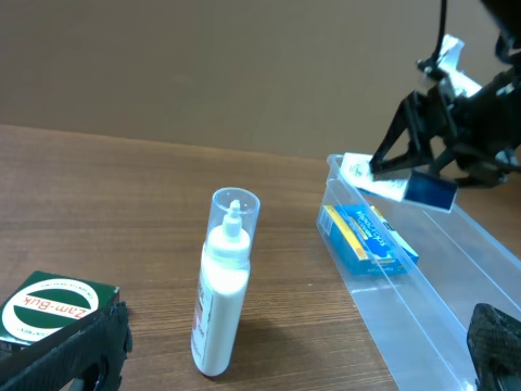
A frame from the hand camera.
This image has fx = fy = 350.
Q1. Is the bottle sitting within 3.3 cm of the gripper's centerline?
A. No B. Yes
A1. A

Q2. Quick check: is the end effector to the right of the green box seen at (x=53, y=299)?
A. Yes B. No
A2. A

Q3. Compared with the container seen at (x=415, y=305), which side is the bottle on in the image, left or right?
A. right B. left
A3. B

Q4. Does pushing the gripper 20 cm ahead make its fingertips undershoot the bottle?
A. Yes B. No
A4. B

